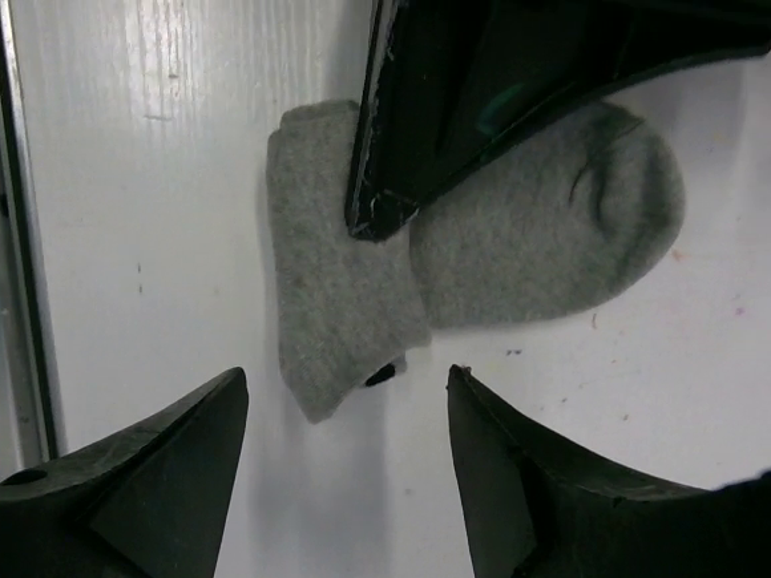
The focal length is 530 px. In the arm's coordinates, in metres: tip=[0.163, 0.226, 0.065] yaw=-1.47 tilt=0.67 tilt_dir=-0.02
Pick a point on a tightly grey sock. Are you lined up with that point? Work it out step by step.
Tightly grey sock: at (350, 306)
Where the gripper would land if lowered straight down: (341, 359)
Offset right in the picture ≈ 0.004 m
Offset up in the picture ≈ 0.017 m
Picture right, in the arm's axes = (cos(yaw), sin(yaw)) = (cos(-1.47), sin(-1.47)) = (0.101, -0.995)
Picture up, in the arm's axes = (-sin(yaw), cos(yaw)) = (0.995, 0.101)
Move = offset right · picture right + offset up · picture up = 0.004 · (0.101, -0.995) + 0.017 · (0.995, 0.101) = (0.017, -0.002) m
New position = tip + move = (0.163, 0.226) + (0.017, -0.002) = (0.180, 0.224) m
Distance to move = √(0.017² + (-0.002)²) = 0.017 m
Lined up (within 0.02 m)? 0.017 < 0.02, so yes
